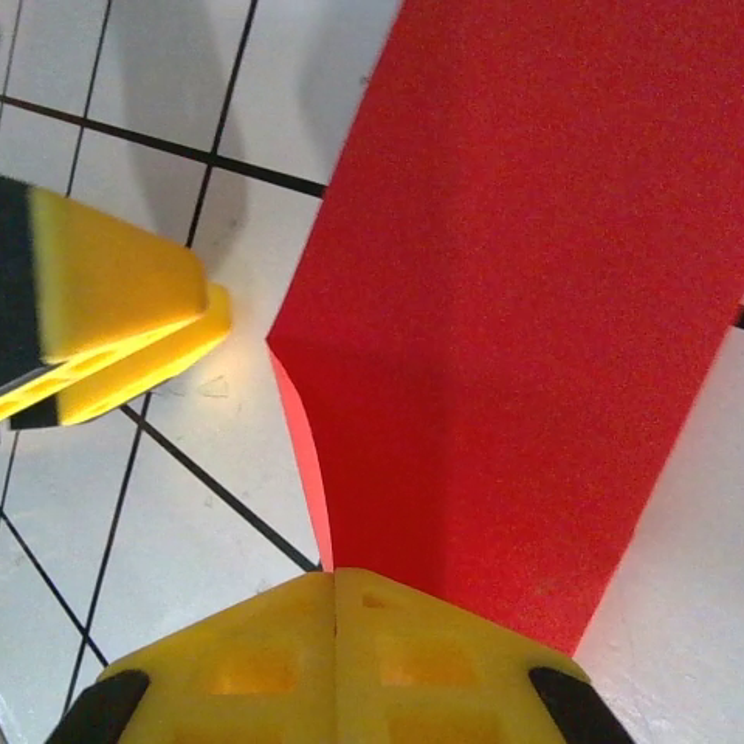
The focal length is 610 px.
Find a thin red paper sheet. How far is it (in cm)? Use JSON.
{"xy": [564, 177], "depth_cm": 12.6}
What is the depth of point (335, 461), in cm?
15.4
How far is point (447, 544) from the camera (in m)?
0.138
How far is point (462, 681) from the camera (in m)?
0.069
